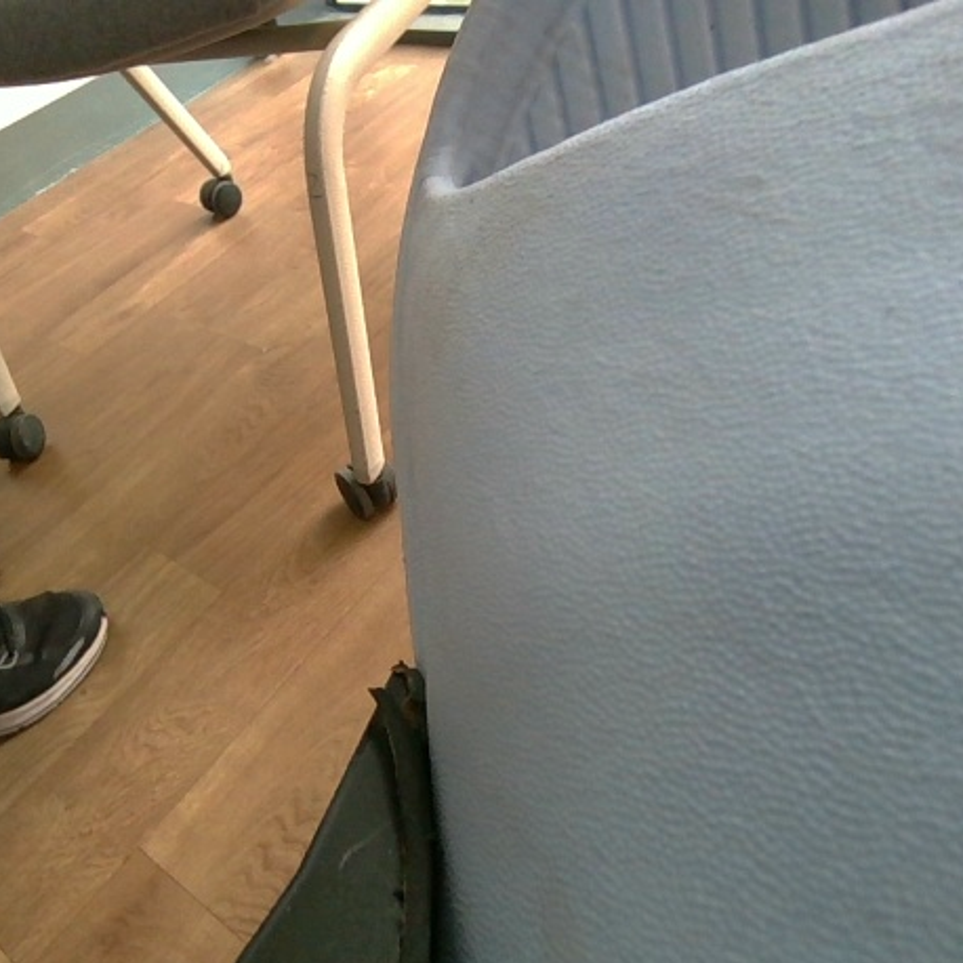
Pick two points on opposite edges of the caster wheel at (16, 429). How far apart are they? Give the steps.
True size ~ 5.8 cm
Endpoints: (16, 408), (16, 461)
Size in pixels = 461 - 408 = 53 px
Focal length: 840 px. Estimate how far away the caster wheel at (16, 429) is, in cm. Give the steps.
Distance = focal length * true size / size in pixels = 840 * 5.8 / 53 = 91.9 cm
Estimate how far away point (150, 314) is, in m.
1.07
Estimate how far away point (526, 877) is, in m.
0.07
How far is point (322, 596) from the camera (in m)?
0.70
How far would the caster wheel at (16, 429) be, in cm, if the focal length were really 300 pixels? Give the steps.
Distance = focal length * true size / size in pixels = 300 * 5.8 / 53 = 32.8 cm
